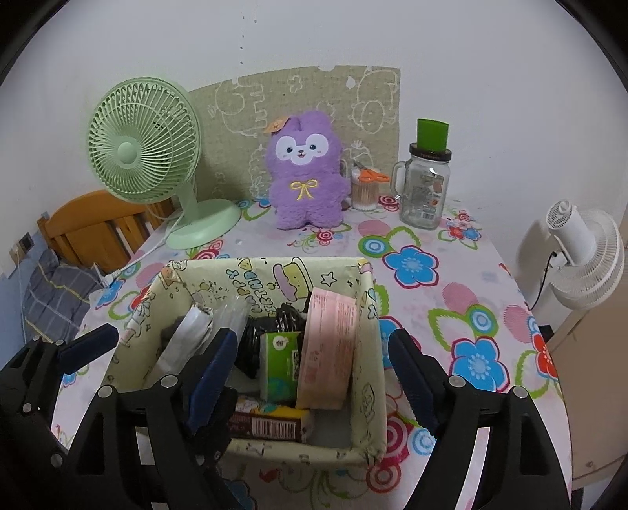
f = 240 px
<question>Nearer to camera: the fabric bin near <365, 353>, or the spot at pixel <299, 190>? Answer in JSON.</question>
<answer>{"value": "fabric bin near <365, 353>"}</answer>
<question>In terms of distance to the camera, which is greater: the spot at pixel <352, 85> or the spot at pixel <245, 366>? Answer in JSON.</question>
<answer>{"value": "spot at pixel <352, 85>"}</answer>
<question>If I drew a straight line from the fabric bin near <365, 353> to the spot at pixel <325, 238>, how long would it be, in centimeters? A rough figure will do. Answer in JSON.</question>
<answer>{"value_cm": 27}</answer>
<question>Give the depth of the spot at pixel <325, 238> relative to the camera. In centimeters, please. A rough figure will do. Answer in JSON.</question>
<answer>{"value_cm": 39}</answer>
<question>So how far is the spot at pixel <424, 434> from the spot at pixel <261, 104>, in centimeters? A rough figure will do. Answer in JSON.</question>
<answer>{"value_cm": 57}</answer>
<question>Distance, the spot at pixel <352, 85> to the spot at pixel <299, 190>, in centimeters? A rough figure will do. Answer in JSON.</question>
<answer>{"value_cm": 24}</answer>
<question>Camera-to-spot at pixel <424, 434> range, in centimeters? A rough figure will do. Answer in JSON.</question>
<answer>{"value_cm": 16}</answer>
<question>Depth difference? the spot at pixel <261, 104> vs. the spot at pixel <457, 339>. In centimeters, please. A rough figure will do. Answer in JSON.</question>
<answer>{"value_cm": 17}</answer>
